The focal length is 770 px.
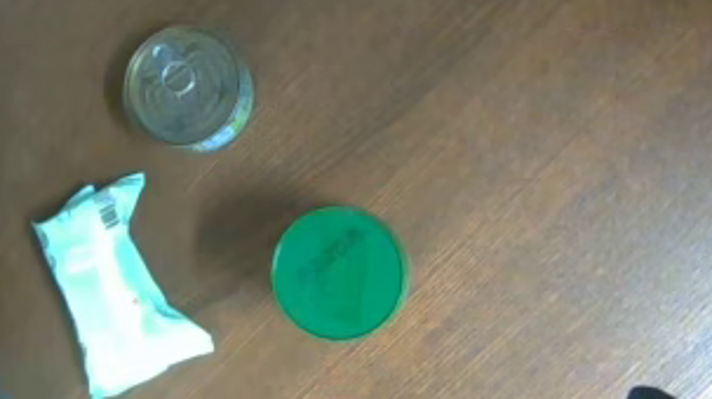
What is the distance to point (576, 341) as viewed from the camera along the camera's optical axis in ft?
1.474

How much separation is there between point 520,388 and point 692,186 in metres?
0.145

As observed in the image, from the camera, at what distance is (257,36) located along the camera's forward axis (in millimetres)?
481

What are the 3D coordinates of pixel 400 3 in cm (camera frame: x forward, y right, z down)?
(47.3, 2.6, -12.1)

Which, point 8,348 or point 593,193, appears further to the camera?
point 8,348

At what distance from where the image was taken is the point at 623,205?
0.451m

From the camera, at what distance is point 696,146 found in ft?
1.476

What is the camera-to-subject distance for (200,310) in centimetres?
47.2

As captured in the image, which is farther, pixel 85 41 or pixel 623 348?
pixel 85 41

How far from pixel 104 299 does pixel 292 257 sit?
134 mm

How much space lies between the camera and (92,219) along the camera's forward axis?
1.475 ft

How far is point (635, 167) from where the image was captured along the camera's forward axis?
0.452 meters

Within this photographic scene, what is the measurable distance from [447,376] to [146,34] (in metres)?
0.285

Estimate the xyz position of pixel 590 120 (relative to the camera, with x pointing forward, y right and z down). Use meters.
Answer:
(0.457, 0.131, -0.046)

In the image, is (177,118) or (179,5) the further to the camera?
(179,5)

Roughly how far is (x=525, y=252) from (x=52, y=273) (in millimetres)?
279

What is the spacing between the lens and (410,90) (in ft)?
1.538

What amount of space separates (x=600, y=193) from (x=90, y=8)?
0.342 meters

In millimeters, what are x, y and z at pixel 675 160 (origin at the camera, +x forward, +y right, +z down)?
(451, 173, -22)

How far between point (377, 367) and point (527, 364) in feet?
0.272

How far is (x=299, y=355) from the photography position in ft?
1.522
